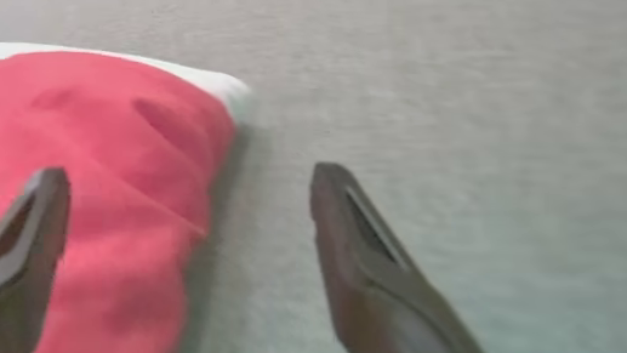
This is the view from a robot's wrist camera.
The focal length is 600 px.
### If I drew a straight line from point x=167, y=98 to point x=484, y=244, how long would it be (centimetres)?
about 8.7 cm

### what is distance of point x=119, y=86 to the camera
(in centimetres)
about 15.3 cm

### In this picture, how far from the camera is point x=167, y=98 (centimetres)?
about 15.7 cm

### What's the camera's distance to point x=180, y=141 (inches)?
about 6.2 in

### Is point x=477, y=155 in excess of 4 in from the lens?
yes

